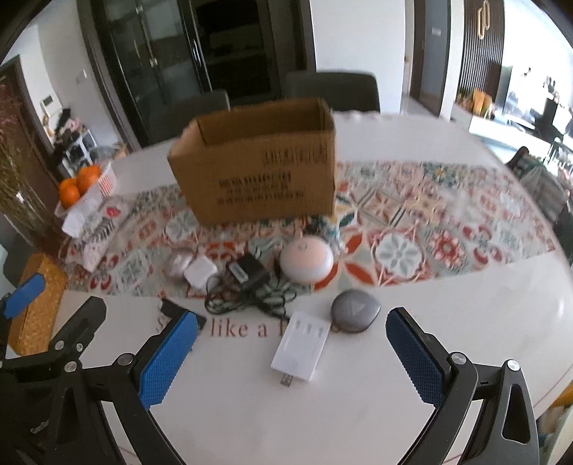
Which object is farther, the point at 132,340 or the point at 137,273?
the point at 137,273

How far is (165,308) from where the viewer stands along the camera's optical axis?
27.3cm

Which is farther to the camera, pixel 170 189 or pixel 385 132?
pixel 385 132

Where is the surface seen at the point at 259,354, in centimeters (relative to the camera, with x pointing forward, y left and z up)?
(25.0, 3.3, -14.8)

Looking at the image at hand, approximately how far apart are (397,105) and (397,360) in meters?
1.707

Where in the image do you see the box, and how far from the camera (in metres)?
(258,167), 0.296 metres

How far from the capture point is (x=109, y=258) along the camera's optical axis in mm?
385

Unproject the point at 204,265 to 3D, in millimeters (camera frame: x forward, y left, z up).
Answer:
(309, 116, -45)

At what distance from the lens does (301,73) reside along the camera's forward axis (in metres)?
0.725

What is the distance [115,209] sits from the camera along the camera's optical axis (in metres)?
0.419

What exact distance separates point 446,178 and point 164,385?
0.565m

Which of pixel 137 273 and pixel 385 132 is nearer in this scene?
pixel 137 273

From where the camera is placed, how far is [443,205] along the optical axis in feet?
1.194

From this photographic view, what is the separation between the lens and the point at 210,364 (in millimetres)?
245

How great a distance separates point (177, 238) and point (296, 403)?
336 millimetres

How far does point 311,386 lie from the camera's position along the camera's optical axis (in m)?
0.218

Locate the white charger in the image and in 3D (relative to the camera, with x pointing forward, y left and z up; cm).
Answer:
[301, 347], at (23.6, -1.7, -13.0)

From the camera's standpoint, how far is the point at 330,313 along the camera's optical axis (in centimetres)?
27.2

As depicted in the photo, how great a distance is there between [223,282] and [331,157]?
0.228 meters
